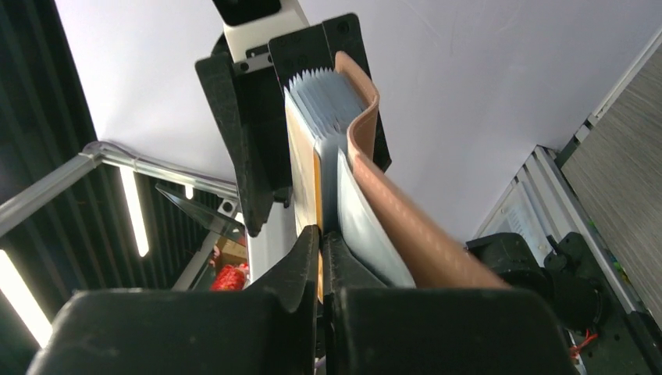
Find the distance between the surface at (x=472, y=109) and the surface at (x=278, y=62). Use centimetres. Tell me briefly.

Best guess: 47.8 centimetres.

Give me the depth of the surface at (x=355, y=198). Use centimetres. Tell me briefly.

10.8 centimetres or so.

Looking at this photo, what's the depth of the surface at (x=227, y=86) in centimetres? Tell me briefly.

Estimated at 20.9 centimetres.

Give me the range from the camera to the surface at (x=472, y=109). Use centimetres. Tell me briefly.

Maybe 59.3 centimetres.

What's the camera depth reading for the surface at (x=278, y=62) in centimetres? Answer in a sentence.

I'd say 21.8 centimetres.

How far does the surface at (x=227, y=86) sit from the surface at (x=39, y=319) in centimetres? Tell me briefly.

Approximately 278.7 centimetres.

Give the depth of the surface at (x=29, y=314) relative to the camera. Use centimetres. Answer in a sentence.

I'd say 207.2 centimetres.

